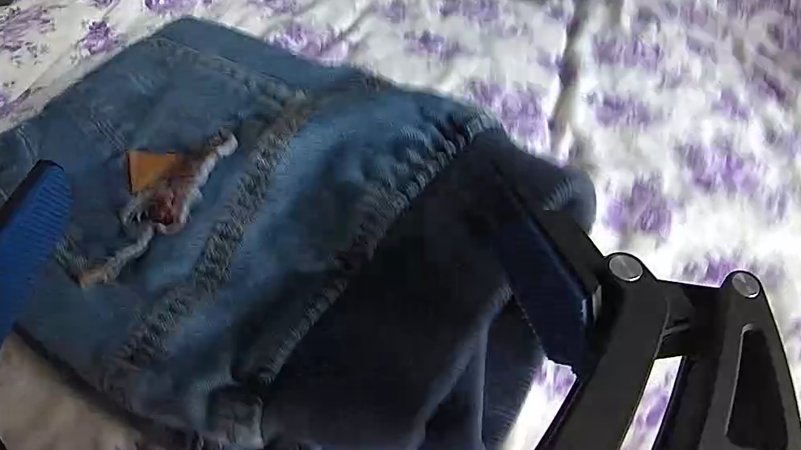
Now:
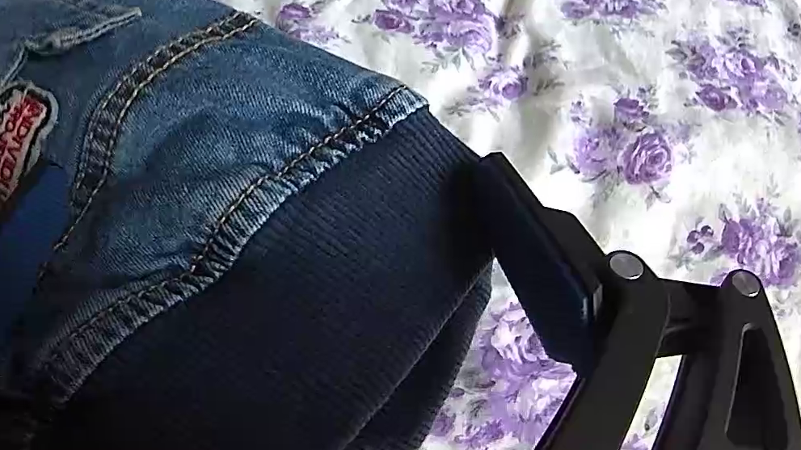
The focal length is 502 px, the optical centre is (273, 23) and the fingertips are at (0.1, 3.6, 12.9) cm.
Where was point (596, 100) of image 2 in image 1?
[620, 180]
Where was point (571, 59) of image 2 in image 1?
[602, 151]
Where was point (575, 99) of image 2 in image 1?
[606, 179]
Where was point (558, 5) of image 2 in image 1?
[593, 111]
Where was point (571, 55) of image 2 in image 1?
[602, 148]
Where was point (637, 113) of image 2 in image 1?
[648, 190]
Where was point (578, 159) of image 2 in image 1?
[609, 218]
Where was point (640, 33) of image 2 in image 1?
[652, 135]
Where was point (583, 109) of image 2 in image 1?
[611, 186]
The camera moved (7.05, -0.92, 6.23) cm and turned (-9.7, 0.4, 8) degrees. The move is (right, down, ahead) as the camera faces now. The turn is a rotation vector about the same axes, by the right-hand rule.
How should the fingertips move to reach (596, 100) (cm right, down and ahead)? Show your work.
In image 1: (620, 180)
Lens distortion: too large to triangulate
Depth by eye ≈ 17.0 cm
Right of the camera ≈ 13.1 cm
Down from the camera ≈ 3.1 cm
From the fingertips = (right, down, depth) - fingertips = (13.1, 3.1, 17.0) - (0.1, 3.6, 12.9) = (13.0, -0.5, 4.1) cm
Between the fingers? no
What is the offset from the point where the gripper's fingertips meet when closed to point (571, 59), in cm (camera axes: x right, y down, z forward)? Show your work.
In image 1: (602, 151)
Lens distortion: too large to triangulate
Depth by eye ≈ 19.1 cm
Right of the camera ≈ 13.0 cm
Down from the camera ≈ 1.6 cm
From the fingertips = (right, down, depth) - fingertips = (13.0, 1.6, 19.1) - (0.1, 3.6, 12.9) = (12.9, -2.0, 6.2) cm
Between the fingers? no
